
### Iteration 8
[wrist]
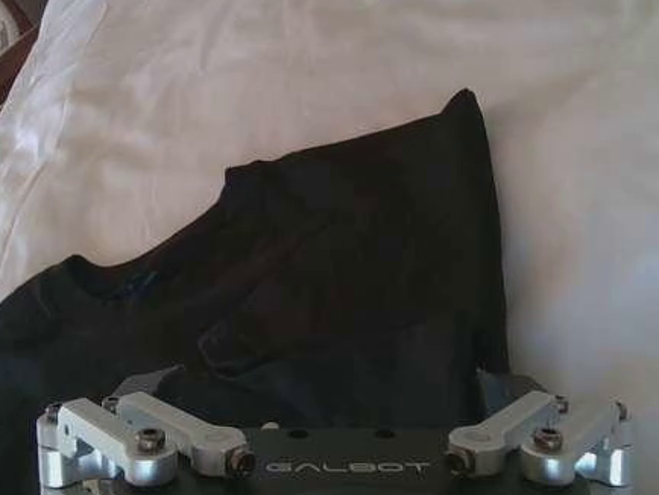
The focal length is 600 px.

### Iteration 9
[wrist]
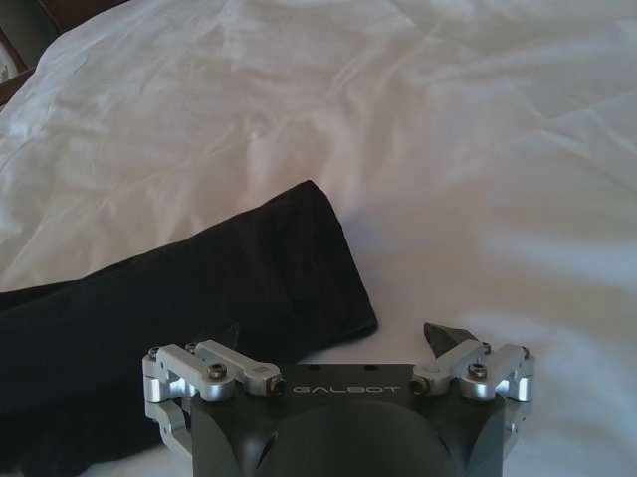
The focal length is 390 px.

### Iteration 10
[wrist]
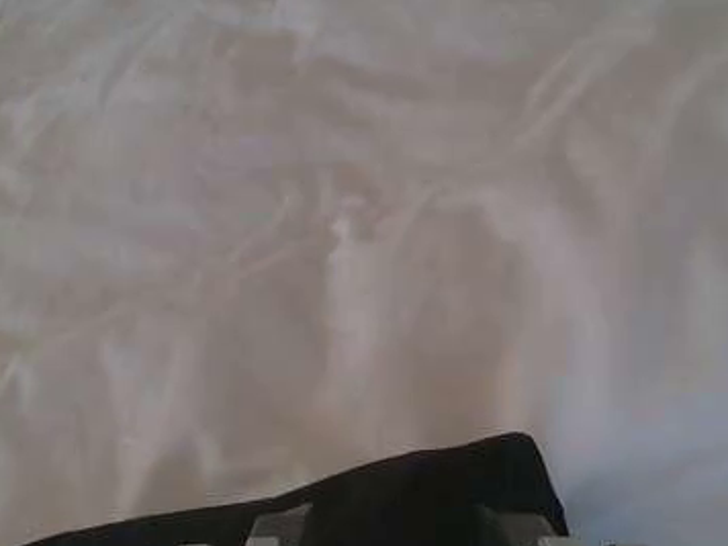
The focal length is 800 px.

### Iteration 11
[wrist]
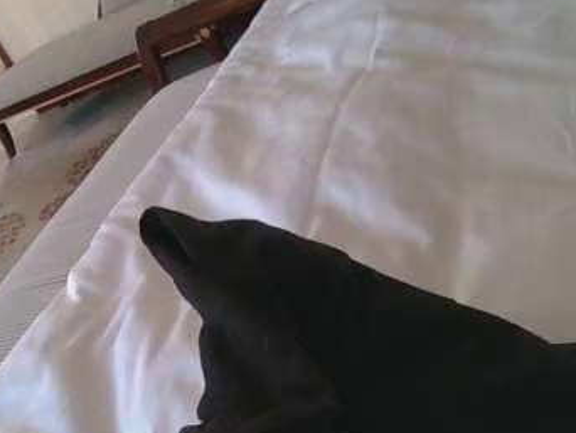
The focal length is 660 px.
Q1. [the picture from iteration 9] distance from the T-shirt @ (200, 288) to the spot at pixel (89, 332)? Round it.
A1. approx. 3 inches

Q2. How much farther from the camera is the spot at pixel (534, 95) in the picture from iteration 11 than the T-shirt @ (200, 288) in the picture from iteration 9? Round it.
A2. 10 inches

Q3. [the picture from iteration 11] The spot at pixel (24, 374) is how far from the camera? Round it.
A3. approx. 19 inches

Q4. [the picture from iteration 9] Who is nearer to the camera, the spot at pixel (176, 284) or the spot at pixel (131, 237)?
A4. the spot at pixel (176, 284)

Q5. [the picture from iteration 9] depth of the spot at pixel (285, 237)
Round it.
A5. approx. 10 inches

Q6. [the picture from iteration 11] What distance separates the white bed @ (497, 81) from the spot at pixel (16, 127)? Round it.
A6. approx. 175 inches

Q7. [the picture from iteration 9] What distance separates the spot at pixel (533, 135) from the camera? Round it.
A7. approx. 11 inches

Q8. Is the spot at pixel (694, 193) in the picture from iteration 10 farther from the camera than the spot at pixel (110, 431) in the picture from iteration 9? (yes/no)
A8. yes

